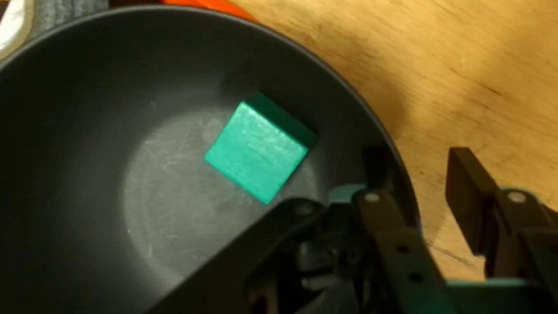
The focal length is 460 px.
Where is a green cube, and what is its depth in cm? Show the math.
Location: (256, 153)
Edge pixels: (234, 182), (286, 111)
Apparent span = sqrt((286 - 234)^2 + (182 - 111)^2) = 88 px
Real span ≈ 3.9 cm
Depth = focal length * real span / apparent span = 460 * 3.9 / 88 = 20.4 cm
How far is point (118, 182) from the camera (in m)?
0.209
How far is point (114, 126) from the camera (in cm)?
19.7
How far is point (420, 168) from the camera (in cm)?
21.7
